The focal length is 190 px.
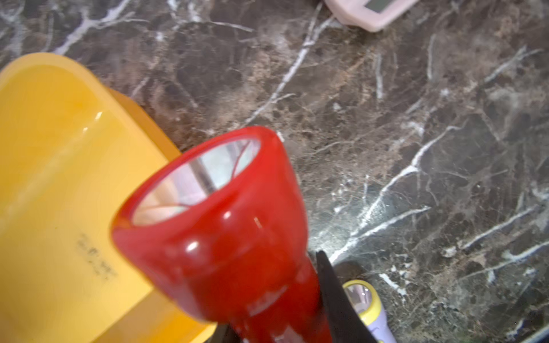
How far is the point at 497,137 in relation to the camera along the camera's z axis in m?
0.230

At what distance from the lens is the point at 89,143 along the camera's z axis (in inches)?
8.11

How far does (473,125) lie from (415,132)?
0.072m

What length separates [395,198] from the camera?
0.746ft

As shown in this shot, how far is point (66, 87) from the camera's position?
0.544 ft

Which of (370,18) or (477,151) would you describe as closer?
(370,18)

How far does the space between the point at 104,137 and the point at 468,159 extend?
41.6cm

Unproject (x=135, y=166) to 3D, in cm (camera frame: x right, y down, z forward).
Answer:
(-15.4, -0.3, 20.9)

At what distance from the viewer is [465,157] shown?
0.229 m

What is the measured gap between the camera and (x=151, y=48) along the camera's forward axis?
20.6cm

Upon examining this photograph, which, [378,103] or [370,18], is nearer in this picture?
[370,18]

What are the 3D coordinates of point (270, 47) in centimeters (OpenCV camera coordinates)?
(-0.7, -12.6, 21.3)

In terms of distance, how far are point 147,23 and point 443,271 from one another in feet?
1.416

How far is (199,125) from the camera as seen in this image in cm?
21.2

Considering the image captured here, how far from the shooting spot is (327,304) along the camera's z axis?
0.066 m

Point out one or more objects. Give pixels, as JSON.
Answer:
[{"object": "red flashlight", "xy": [225, 222]}]

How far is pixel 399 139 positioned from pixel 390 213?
0.081 m
